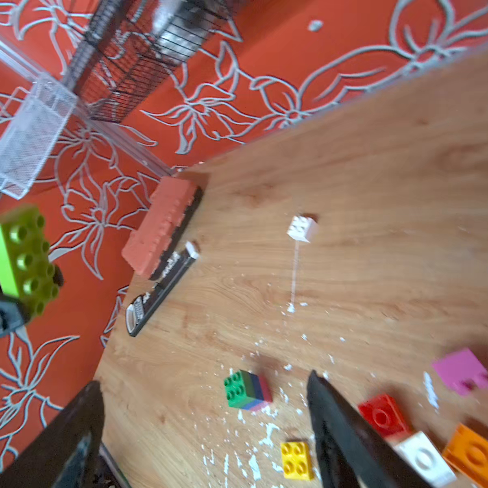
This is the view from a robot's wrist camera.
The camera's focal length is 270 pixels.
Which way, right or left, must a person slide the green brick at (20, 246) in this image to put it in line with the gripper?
Right.
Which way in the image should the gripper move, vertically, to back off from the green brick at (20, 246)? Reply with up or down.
Down.
